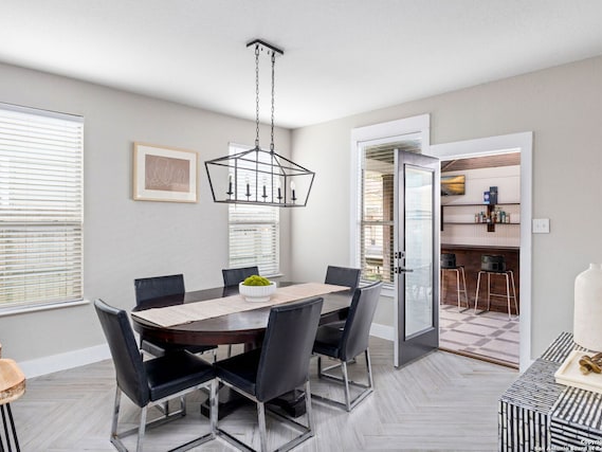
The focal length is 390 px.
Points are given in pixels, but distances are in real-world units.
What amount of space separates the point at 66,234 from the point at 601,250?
14.8 feet

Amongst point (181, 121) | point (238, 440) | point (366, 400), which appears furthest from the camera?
point (181, 121)

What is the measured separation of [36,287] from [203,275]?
65.5 inches

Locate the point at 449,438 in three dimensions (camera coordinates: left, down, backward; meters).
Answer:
(-0.92, 1.33, -2.48)

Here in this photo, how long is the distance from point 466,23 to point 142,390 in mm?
2970

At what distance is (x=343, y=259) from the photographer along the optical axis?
4929 millimetres

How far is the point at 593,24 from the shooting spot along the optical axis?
2.63 metres

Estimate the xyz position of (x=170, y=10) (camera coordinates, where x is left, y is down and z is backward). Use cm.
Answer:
(80, -132, -236)

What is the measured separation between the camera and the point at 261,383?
215cm

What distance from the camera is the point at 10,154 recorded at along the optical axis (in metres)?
3.17

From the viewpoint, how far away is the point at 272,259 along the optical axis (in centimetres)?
537

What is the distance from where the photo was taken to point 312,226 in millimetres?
5287

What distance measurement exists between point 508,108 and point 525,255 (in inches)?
52.5

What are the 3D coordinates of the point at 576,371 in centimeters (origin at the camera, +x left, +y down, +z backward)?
(-85, 45, -124)

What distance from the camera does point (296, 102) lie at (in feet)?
13.9

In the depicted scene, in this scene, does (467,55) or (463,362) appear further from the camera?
(463,362)

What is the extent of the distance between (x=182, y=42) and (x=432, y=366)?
3477 mm

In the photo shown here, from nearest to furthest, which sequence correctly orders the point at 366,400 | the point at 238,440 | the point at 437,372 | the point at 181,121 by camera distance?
the point at 238,440
the point at 366,400
the point at 437,372
the point at 181,121

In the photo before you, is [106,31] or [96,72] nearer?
[106,31]

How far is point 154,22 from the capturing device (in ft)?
8.22

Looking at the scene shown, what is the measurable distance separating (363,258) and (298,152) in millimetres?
1744

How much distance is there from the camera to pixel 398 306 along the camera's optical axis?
3.62 m
